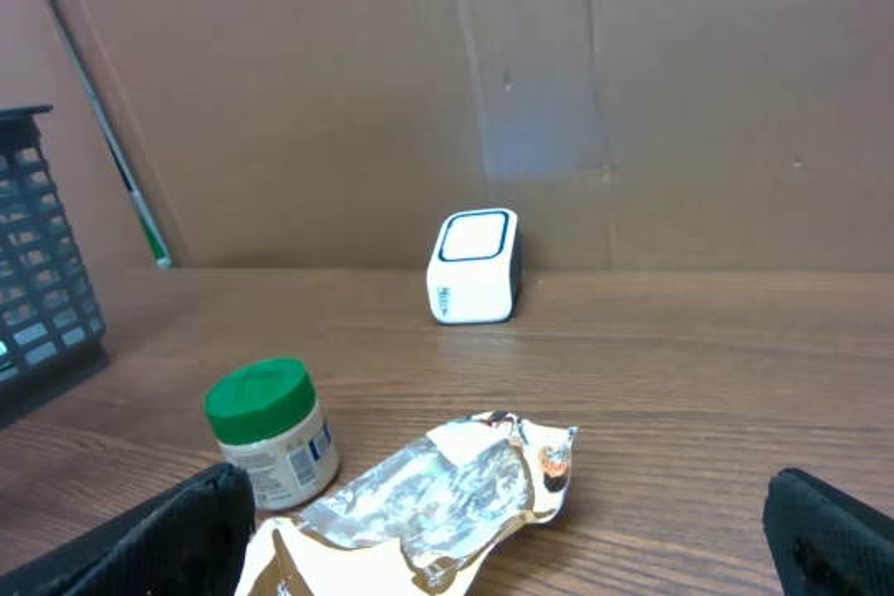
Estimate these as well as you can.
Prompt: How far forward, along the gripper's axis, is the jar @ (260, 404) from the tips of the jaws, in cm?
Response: 19.9

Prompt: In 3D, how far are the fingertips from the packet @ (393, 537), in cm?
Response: 22.4

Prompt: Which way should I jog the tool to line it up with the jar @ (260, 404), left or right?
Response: left

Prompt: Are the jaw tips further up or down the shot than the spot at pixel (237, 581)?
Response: up

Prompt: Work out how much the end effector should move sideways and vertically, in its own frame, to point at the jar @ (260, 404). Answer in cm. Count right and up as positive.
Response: [-15.6, -12.7]

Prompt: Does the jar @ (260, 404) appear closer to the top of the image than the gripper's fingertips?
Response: yes

